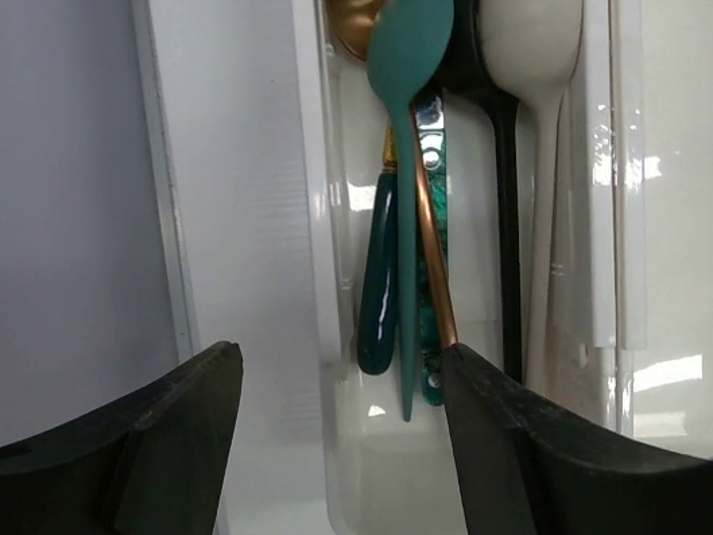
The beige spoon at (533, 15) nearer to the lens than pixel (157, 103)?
Yes
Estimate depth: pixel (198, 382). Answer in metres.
About 0.112 m
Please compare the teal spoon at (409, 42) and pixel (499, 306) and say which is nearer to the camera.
The teal spoon at (409, 42)
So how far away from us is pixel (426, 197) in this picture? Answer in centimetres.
About 20.7 cm
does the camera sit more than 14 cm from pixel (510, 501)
No
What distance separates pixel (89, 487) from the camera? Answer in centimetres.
About 6.8 cm
